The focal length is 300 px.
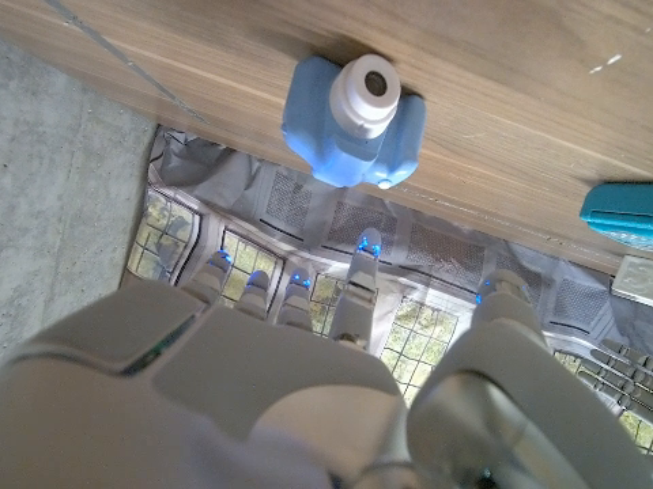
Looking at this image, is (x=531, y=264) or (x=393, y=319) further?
(x=531, y=264)

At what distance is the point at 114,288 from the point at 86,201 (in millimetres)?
271

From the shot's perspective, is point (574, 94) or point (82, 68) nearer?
point (574, 94)

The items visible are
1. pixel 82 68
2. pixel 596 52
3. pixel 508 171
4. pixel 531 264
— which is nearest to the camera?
pixel 596 52

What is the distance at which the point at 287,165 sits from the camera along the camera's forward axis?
0.739 meters

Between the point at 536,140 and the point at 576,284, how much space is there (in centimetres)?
89.4

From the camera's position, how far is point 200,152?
78.8 cm

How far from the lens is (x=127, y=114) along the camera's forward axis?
0.678m

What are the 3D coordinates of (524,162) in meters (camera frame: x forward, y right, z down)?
(0.235, 0.152, -0.058)

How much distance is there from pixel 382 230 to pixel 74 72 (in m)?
0.651

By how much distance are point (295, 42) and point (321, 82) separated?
24 mm

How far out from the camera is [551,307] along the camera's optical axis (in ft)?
2.786

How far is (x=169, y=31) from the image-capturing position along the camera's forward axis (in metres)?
0.211

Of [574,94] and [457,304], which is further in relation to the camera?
[457,304]

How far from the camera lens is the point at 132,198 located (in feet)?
2.592

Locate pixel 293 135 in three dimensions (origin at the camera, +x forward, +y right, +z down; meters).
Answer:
(0.168, -0.018, -0.055)

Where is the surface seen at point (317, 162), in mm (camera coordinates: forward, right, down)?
(173, -5, -43)

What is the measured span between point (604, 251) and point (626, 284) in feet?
0.211

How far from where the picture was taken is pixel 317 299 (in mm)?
779

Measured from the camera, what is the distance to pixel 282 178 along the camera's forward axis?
31.20 inches

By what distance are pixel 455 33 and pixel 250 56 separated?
13.8 centimetres

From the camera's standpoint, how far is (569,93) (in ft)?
0.447

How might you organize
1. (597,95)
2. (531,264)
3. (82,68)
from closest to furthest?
(597,95) → (82,68) → (531,264)
